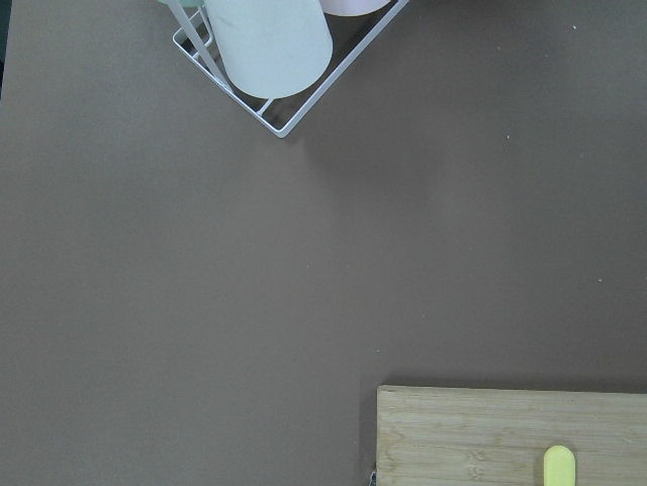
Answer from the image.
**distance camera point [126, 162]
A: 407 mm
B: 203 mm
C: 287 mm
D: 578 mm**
A

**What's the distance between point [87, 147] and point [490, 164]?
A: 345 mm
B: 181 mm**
A

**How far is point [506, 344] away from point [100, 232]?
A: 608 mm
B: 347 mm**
B

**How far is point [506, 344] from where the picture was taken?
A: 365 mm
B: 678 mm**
A

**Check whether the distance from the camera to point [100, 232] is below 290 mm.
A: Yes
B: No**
B

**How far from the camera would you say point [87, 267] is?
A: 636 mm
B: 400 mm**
B

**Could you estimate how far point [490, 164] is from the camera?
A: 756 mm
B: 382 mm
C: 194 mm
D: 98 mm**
B

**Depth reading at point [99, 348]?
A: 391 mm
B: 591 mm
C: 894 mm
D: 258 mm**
A

